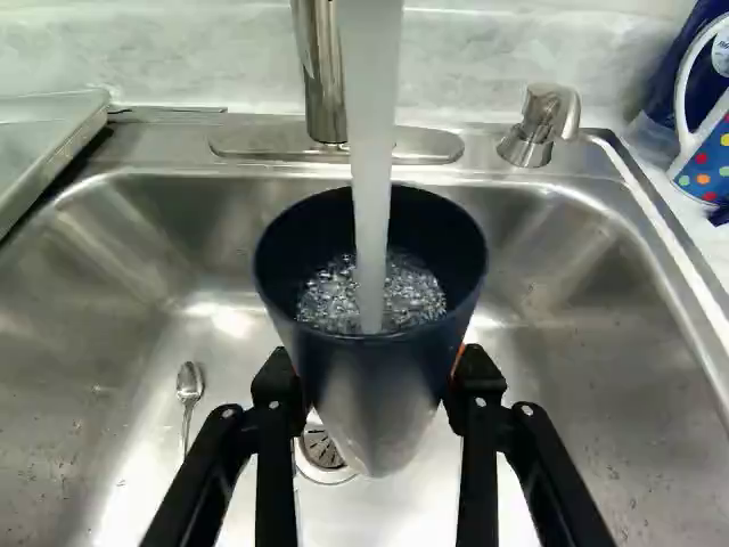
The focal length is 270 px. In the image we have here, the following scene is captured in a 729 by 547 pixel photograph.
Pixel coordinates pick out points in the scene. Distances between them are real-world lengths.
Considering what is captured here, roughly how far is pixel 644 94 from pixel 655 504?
40.7 centimetres

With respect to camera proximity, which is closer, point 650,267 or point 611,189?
point 650,267

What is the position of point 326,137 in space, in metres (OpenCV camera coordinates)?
(-0.046, -0.138, 0.254)

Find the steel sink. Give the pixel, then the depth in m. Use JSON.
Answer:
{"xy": [570, 331], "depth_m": 0.291}

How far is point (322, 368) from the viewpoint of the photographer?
0.080 meters

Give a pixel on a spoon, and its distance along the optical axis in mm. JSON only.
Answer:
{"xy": [188, 399], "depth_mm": 346}

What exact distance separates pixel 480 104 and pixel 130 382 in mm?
530

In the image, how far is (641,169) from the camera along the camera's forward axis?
27.5 cm

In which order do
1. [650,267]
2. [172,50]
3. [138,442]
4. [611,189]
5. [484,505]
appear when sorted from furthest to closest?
[138,442] → [172,50] → [611,189] → [650,267] → [484,505]

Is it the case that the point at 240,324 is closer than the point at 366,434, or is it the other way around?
the point at 366,434

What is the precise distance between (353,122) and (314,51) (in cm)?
18.5

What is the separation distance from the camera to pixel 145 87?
30.9 centimetres

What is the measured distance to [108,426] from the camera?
11.82 inches

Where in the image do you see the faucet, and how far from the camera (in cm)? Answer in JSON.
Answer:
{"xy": [321, 80], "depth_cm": 21.2}

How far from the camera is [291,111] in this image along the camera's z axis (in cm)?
32.1

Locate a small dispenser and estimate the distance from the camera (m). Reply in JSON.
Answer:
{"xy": [539, 125], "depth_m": 0.245}

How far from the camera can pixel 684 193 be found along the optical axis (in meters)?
0.257

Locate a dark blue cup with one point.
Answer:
(382, 382)

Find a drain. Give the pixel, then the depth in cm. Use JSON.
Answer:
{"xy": [324, 449], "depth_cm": 33.2}

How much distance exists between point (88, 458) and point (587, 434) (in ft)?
1.677

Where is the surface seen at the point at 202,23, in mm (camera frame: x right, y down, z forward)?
(-174, -265, 265)

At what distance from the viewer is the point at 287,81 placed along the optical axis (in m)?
0.304

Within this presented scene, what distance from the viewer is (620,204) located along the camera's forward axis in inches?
9.70
